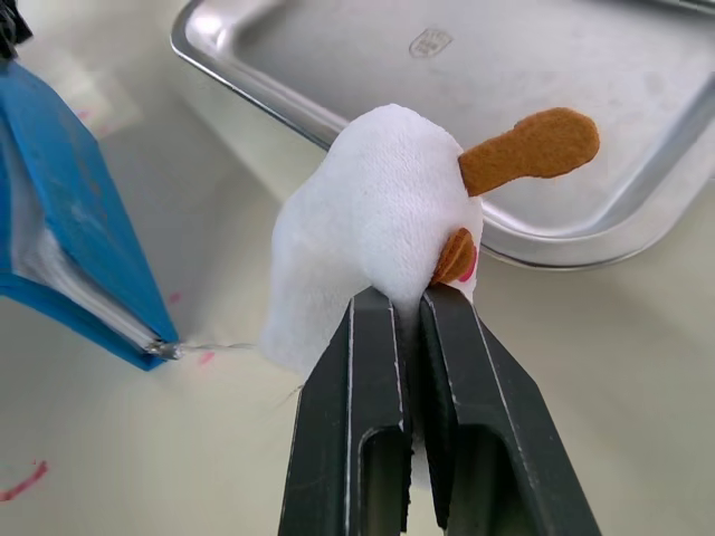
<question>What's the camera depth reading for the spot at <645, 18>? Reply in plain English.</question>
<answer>Its depth is about 220 mm.</answer>
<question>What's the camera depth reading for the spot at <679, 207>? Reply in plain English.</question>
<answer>Its depth is about 159 mm.</answer>
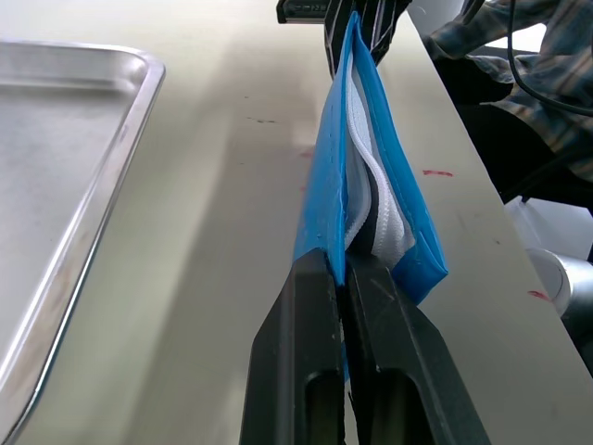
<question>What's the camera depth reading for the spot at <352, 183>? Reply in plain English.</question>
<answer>Its depth is about 102 mm.</answer>
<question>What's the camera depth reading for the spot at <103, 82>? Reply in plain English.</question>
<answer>Its depth is about 284 mm.</answer>
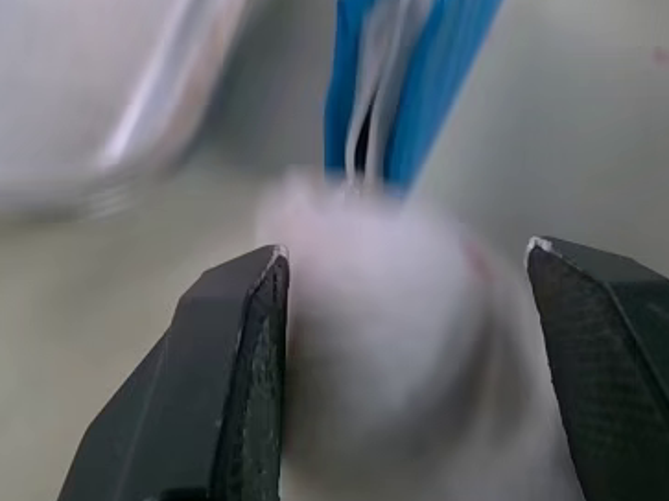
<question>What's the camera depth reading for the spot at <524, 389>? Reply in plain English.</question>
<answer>Its depth is about 89 mm.</answer>
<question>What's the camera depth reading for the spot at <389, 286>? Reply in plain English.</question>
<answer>Its depth is about 93 mm.</answer>
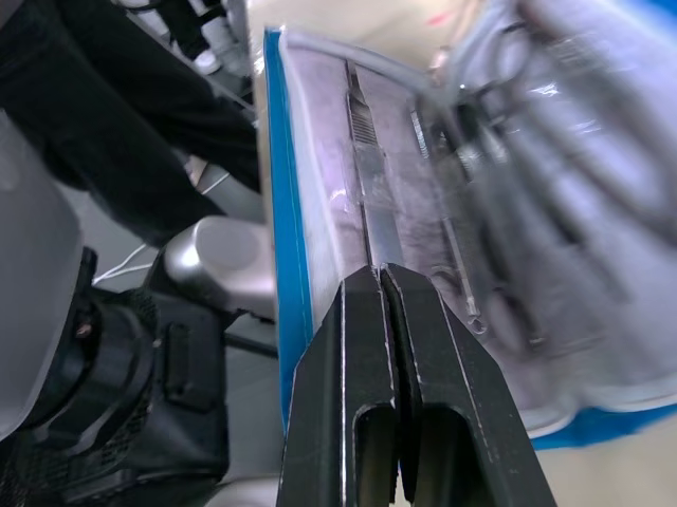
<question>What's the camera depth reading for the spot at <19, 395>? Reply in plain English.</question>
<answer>Its depth is about 187 mm.</answer>
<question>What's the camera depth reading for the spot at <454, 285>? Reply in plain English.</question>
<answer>Its depth is about 121 mm.</answer>
